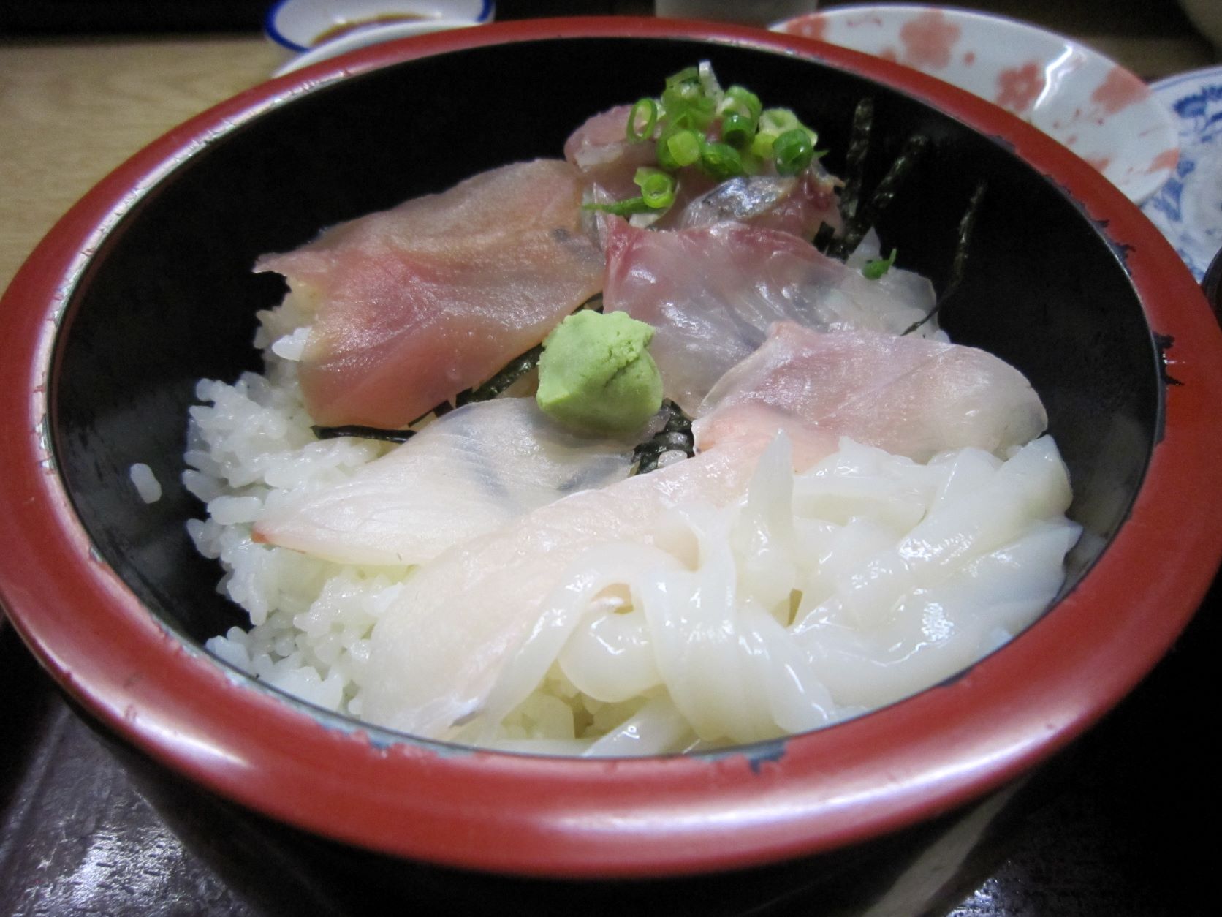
estimated 3D distance, the sliced raw squid at [797, 594] to the sashimi slice at [512, 589]:
41 mm.
camera depth of the seafood rice bowl at [563, 502]:
186 mm.
pixel [423, 287] depth:
218 mm.
nearer to lens (pixel [384, 191] / the sashimi slice at [512, 589]):
The sashimi slice at [512, 589].
